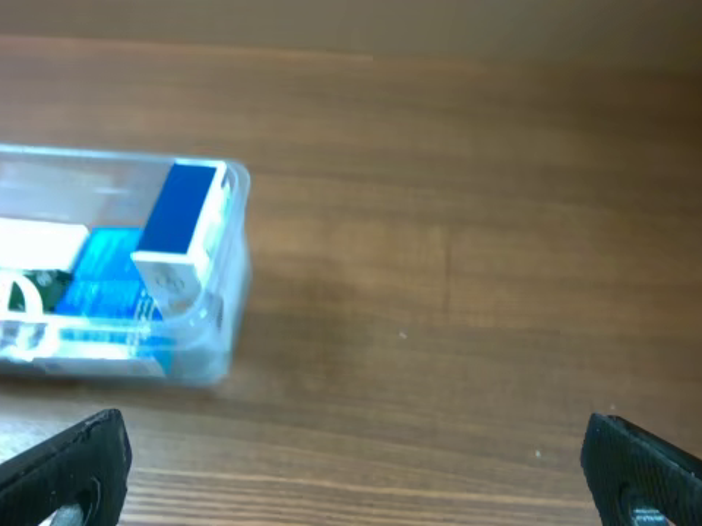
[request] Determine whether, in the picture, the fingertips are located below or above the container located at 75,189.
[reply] Below.
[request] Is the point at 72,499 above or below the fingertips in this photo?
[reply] Below.
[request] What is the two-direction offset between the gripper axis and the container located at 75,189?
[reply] 23.9 centimetres left, then 3.4 centimetres down.
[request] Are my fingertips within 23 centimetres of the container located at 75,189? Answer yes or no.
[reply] No.
